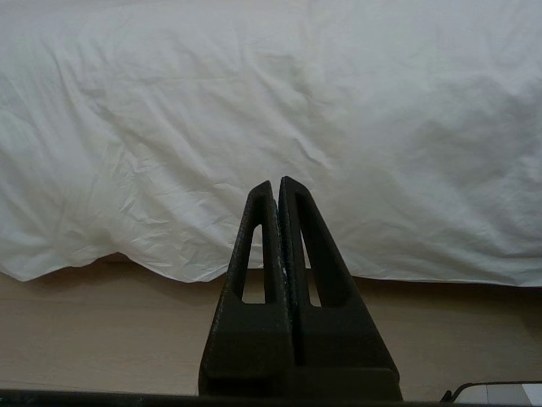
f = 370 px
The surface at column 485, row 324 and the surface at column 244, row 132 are 0.651 metres apart.
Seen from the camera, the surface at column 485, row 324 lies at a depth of 0.796 metres.
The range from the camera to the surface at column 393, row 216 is 0.585 metres.
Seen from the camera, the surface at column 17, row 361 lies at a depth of 0.774 metres.
